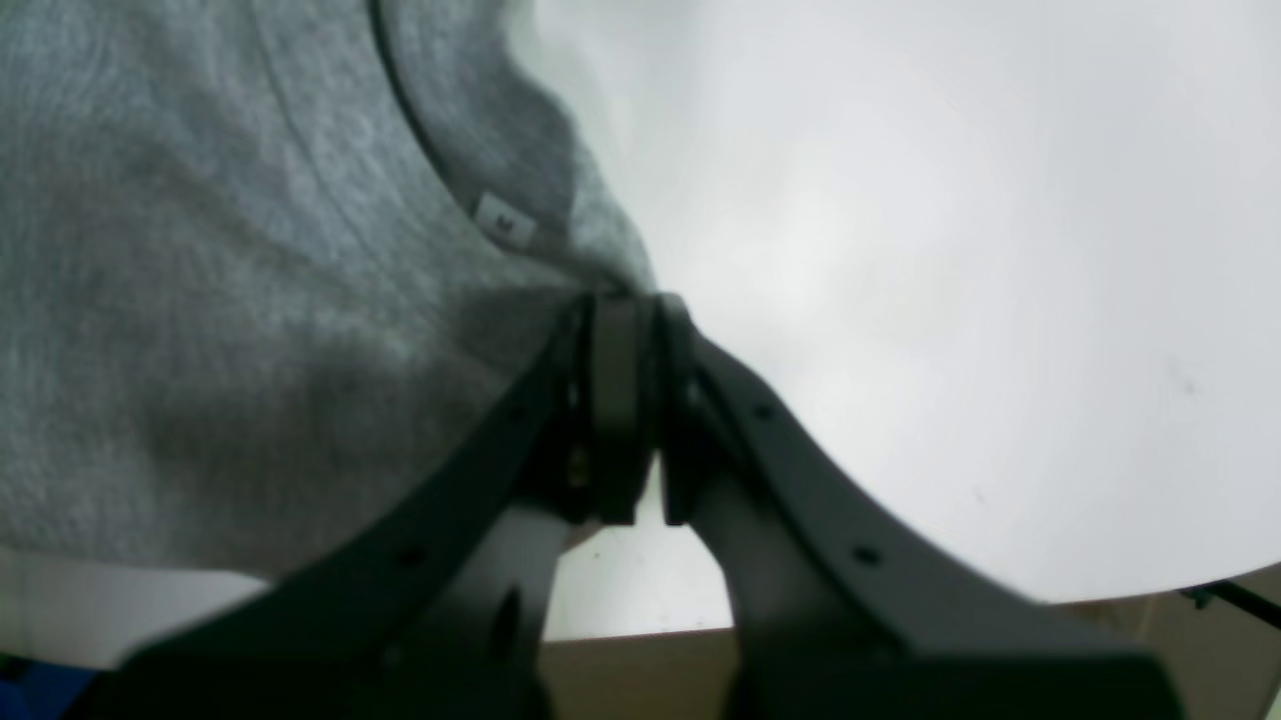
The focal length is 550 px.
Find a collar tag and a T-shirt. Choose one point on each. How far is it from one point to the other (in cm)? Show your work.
Collar tag: pixel (503, 221), depth ~ 12.3 cm
T-shirt: pixel (200, 299), depth ~ 11.5 cm
Offset in the image plane ~ 6.5 cm
Depth offset = 12.3 - 11.5 = 0.8 cm
Distance = sqrt(offset in the image plane**2 + depth offset**2) = sqrt(6.5**2 + 0.8**2) = 6.5 cm
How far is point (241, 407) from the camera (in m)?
0.120
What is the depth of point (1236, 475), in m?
0.215
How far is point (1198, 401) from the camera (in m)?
0.200
